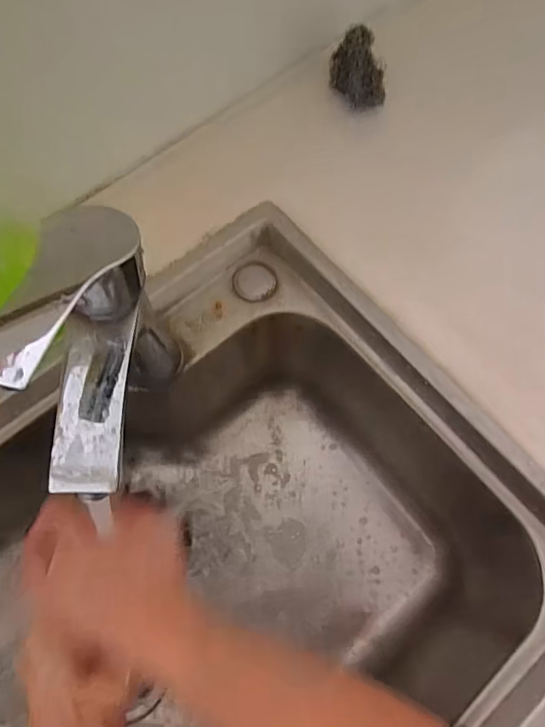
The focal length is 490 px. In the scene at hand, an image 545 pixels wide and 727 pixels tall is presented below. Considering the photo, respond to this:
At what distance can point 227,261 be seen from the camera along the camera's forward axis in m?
0.444

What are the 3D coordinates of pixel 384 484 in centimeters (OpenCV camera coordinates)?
(12.7, 13.7, 55.1)

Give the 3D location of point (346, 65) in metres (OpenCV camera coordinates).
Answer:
(0.071, -0.288, 0.472)

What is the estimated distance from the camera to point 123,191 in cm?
45.5

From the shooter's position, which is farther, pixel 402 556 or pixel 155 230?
pixel 402 556

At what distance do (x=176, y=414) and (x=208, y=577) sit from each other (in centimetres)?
18.5

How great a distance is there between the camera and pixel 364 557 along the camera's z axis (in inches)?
21.25

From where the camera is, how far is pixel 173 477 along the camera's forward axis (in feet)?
1.861

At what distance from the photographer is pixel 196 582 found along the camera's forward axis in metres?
0.533

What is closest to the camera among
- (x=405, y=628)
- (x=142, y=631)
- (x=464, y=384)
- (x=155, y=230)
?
(x=142, y=631)

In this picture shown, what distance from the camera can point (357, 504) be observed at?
55.7 cm

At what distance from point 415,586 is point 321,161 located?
45.4 centimetres

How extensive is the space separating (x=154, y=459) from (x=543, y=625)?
0.409 m

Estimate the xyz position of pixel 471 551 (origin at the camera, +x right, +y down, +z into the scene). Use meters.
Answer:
(0.204, 0.193, 0.500)

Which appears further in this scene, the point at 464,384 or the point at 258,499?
the point at 258,499

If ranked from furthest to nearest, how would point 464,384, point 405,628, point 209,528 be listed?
point 209,528
point 405,628
point 464,384

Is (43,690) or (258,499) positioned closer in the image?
(43,690)

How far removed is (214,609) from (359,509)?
0.627 feet

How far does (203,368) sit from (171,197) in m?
0.197

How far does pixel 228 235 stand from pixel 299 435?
0.837 feet

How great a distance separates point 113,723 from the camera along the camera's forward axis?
304mm

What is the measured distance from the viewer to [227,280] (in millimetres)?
440

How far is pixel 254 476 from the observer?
56.9 cm
